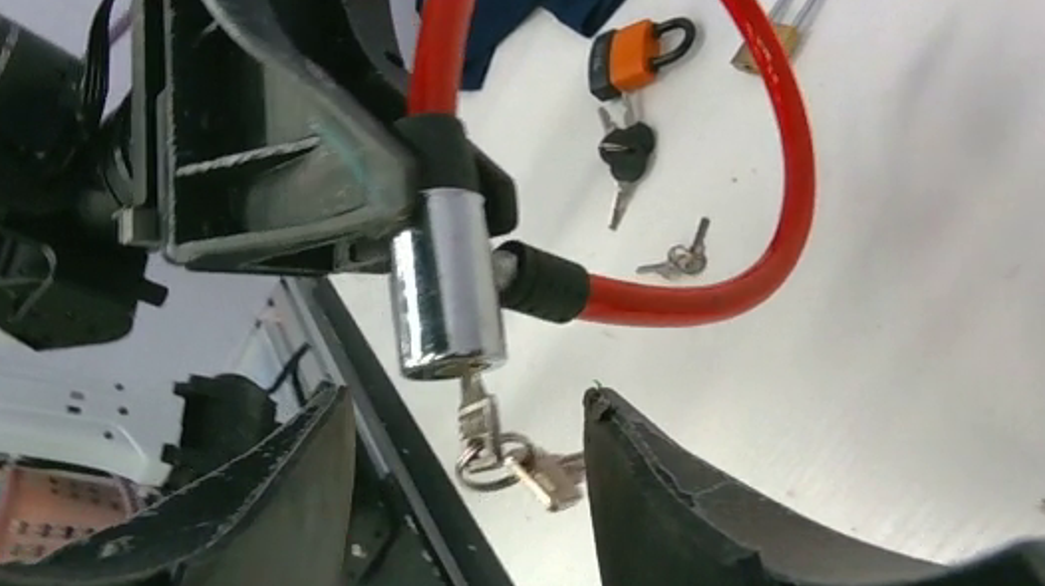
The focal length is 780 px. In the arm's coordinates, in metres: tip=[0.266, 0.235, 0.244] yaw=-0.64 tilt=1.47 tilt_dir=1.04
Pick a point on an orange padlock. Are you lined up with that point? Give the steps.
Orange padlock: at (640, 46)
Where the gripper would land if lowered straight down: (942, 573)
Offset right in the picture ≈ -0.076 m
Offset up in the picture ≈ 0.332 m
Picture right, in the arm's axes = (cos(yaw), sin(yaw)) = (cos(-0.64), sin(-0.64)) = (0.802, -0.597)
Picture up, in the arm's axes = (-sin(yaw), cos(yaw)) = (0.597, 0.802)
Move = offset right · picture right + offset up · picture up = -0.076 · (0.802, -0.597) + 0.332 · (0.597, 0.802) = (0.137, 0.312) m
Goal = tip + move = (0.266, 0.235) + (0.137, 0.312) = (0.403, 0.547) m
Length of the move = √(0.137² + 0.312²) = 0.341 m
Lined up (within 0.02 m)? 0.341 ≥ 0.02, so no
